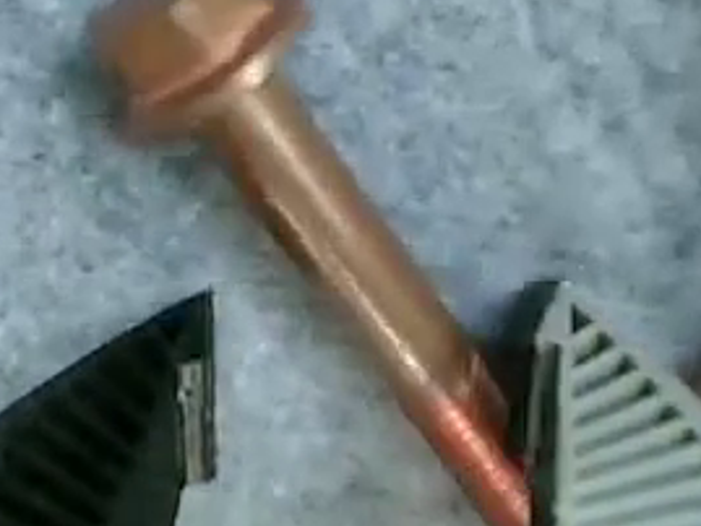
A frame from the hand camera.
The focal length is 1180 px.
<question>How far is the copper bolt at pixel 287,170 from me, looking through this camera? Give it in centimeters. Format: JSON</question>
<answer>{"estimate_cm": 10.2}</answer>
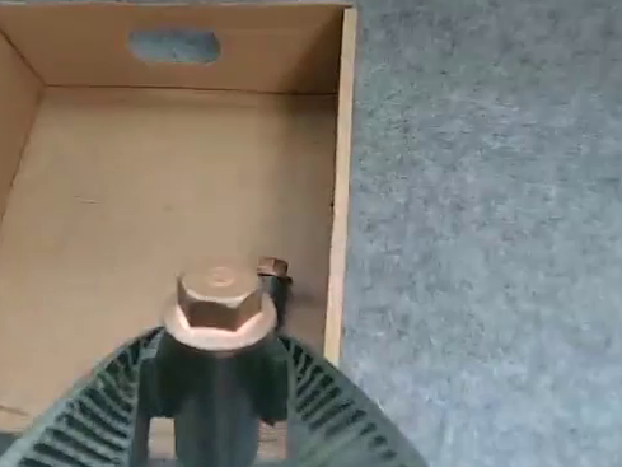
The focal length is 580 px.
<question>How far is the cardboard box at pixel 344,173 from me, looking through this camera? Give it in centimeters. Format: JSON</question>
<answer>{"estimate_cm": 22.6}</answer>
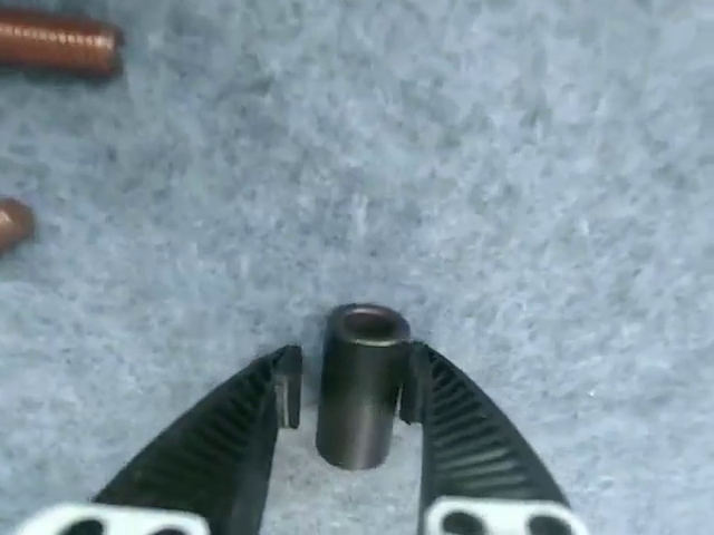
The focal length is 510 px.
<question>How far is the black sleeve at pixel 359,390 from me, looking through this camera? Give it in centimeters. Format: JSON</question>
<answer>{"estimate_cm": 10.5}</answer>
